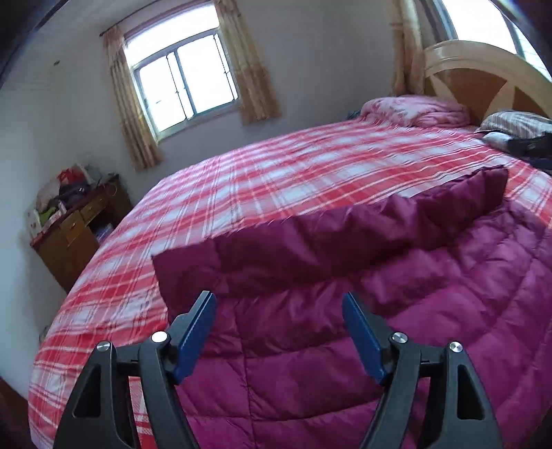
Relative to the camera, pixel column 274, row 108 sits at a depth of 1762 mm.
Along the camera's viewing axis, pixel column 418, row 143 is 565 mm out.
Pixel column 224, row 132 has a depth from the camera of 1893 mm.
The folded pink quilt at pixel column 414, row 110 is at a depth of 734 mm.
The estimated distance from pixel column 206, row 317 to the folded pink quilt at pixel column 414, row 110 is 1149 mm.
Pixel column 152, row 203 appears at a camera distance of 808 mm.
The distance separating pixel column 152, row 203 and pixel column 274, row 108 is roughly 1530 mm.
